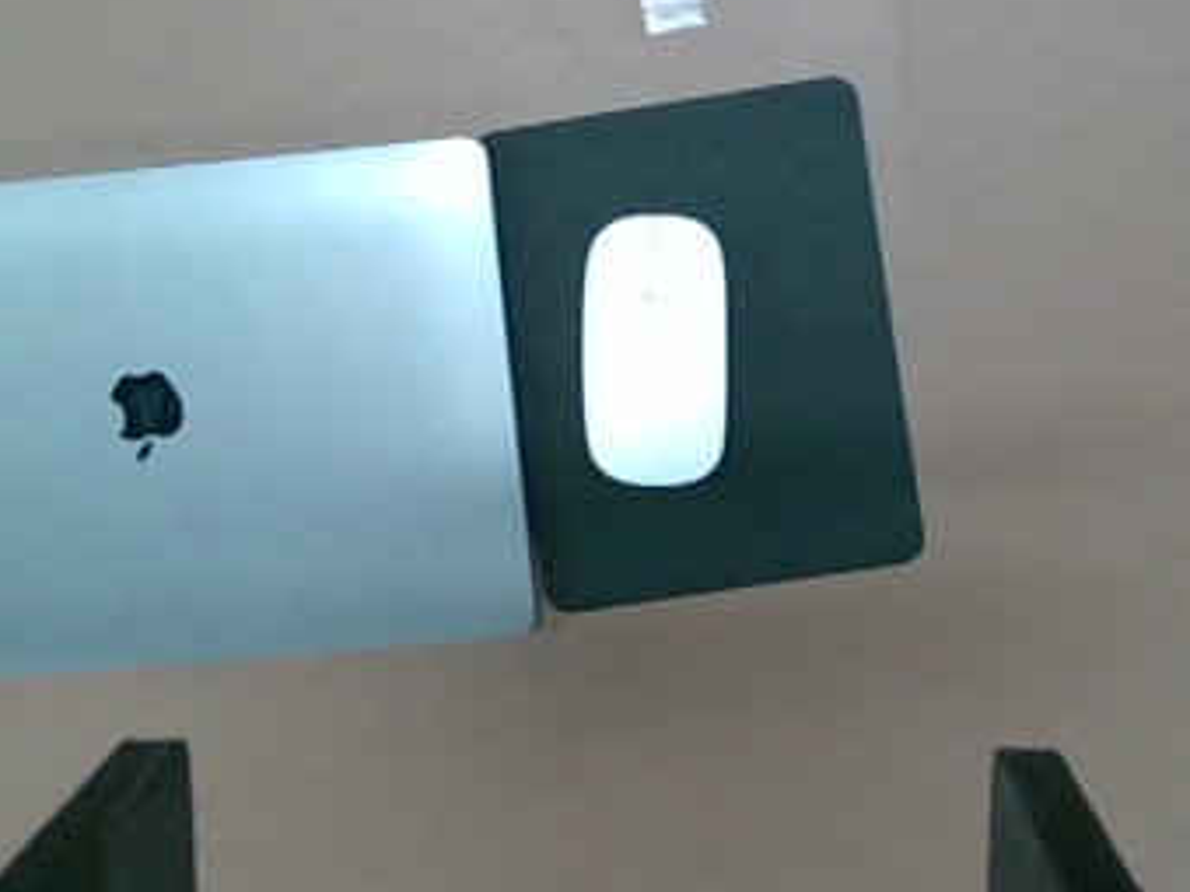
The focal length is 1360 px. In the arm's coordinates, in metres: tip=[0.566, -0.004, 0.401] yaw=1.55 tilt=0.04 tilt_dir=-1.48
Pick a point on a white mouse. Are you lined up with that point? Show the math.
White mouse: at (656, 337)
Spot straight below the gripper: (699, 326)
Offset right in the picture ≈ -0.018 m
Offset up in the picture ≈ -0.004 m
Picture right, in the arm's axes = (cos(yaw), sin(yaw)) = (cos(1.55), sin(1.55)) = (0.021, 1.000)
Picture up, in the arm's axes = (-sin(yaw), cos(yaw)) = (-1.000, 0.021)
Move = offset right * picture right + offset up * picture up = -0.018 * (0.021, 1.000) + (-0.004) * (-1.000, 0.021) = (0.004, -0.018) m
Goal = tip + move = (0.566, -0.004) + (0.004, -0.018) = (0.570, -0.022) m
Distance to move = sqrt(0.004^2 + (-0.018)^2) = 0.018 m
Lined up (within 0.02 m)? 0.018 < 0.02, so yes
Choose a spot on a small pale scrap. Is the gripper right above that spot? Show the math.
Small pale scrap: at (673, 5)
Spot straight below the gripper: (699, 326)
Offset right in the picture ≈ -0.010 m
Offset up in the picture ≈ 0.133 m
Picture right, in the arm's axes = (cos(yaw), sin(yaw)) = (cos(1.55), sin(1.55)) = (0.021, 1.000)
Picture up, in the arm's axes = (-sin(yaw), cos(yaw)) = (-1.000, 0.021)
Move = offset right * picture right + offset up * picture up = -0.010 * (0.021, 1.000) + 0.133 * (-1.000, 0.021) = (-0.133, -0.007) m
Goal = tip + move = (0.566, -0.004) + (-0.133, -0.007) = (0.433, -0.011) m
Distance to move = sqrt((-0.133)^2 + (-0.007)^2) = 0.133 m
Lined up (within 0.02 m)? 0.133 >= 0.02, so no
